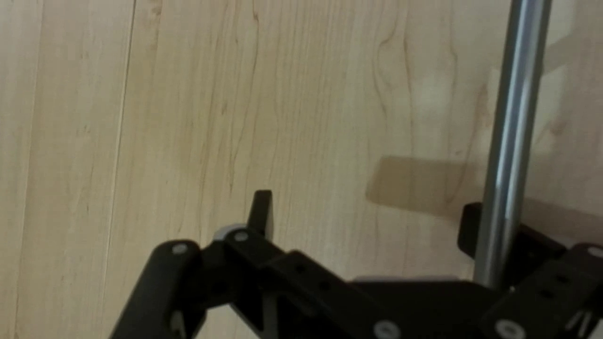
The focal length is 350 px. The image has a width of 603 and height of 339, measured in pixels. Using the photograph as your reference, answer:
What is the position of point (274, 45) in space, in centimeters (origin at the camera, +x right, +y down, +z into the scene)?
(-1.9, -8.2, 22.6)

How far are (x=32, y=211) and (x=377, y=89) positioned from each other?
20.82 inches

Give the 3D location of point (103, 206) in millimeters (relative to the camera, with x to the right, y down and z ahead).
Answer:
(-208, 38, 359)

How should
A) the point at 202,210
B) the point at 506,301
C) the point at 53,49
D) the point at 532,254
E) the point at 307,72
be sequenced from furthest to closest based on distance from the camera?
the point at 53,49, the point at 202,210, the point at 307,72, the point at 532,254, the point at 506,301

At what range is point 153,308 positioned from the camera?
0.083 m

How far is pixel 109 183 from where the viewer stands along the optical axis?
35.2 cm

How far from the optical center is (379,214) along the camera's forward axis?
177 millimetres

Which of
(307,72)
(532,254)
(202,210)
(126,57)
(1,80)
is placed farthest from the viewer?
(1,80)

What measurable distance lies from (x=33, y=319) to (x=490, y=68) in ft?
1.956

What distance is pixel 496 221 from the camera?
0.121 meters

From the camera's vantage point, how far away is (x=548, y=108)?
139 mm

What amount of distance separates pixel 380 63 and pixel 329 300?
0.138m

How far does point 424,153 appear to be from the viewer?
165 millimetres

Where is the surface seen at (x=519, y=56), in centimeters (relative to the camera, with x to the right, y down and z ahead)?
(7.0, -3.7, 11.2)

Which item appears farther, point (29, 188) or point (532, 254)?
point (29, 188)

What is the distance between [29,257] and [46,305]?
88mm

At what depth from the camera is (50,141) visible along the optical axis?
0.454 m

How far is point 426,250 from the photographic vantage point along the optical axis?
0.532ft

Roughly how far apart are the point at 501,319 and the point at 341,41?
0.534 feet

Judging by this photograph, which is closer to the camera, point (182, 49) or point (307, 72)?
point (307, 72)

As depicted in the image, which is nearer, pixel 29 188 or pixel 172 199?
pixel 172 199

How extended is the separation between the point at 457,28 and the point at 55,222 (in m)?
0.488

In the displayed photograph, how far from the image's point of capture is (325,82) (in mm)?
201
